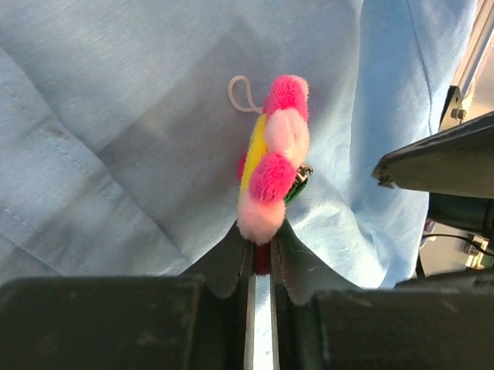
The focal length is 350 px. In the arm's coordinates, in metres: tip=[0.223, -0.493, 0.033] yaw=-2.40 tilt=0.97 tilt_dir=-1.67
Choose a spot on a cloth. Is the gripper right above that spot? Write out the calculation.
Cloth: pixel (110, 145)
Spot straight below the gripper: (252, 213)
Error right in the image ≈ -0.059 m
Error up in the image ≈ 0.041 m
Image right, in the arm's axes = (cos(yaw), sin(yaw)) = (cos(-2.40), sin(-2.40)) = (-0.737, -0.675)
Image up, in the arm's axes = (-sin(yaw), cos(yaw)) = (0.675, -0.737)
Move = error right × image right + error up × image up = -0.059 × (-0.737, -0.675) + 0.041 × (0.675, -0.737) = (0.071, 0.010) m
New position = tip + move = (0.223, -0.493) + (0.071, 0.010) = (0.294, -0.483) m
Length of the move = √(0.071² + 0.010²) = 0.072 m
Lined up (within 0.02 m)? 0.072 ≥ 0.02, so no
